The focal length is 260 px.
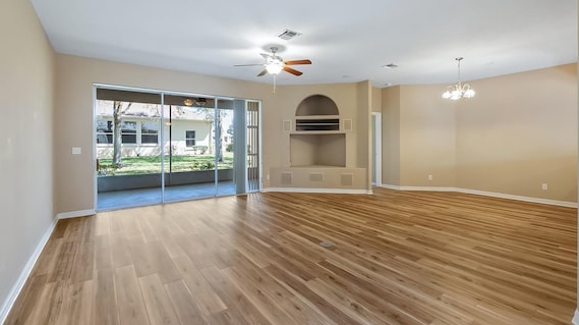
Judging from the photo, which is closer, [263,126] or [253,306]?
[253,306]

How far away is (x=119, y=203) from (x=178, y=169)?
2.77 meters

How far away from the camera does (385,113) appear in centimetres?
782

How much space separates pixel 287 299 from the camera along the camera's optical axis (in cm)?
219

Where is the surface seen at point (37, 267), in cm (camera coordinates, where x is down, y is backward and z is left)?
(112, -275, 269)

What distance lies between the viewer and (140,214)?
4883 mm

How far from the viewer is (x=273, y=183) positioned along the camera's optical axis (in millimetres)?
7265

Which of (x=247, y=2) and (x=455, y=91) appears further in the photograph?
(x=455, y=91)

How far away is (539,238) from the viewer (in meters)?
3.68

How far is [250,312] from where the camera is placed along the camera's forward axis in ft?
6.60

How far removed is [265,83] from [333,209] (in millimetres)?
3812

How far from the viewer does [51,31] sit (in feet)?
12.0

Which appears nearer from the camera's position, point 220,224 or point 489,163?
point 220,224

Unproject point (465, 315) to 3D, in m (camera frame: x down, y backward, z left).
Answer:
(1.15, -2.00, -1.33)

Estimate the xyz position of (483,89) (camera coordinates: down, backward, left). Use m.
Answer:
(-1.87, -6.65, -4.94)

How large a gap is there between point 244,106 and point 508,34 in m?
5.32

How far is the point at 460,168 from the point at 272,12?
259 inches

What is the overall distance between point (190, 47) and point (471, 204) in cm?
651

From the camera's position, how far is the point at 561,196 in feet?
18.6

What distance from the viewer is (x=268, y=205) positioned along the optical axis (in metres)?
5.61

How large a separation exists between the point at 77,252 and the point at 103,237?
1.67 feet

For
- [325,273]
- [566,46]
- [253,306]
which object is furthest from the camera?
[566,46]

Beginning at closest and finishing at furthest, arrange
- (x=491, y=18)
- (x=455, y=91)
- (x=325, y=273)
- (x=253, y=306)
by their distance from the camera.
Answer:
(x=253, y=306) → (x=325, y=273) → (x=491, y=18) → (x=455, y=91)
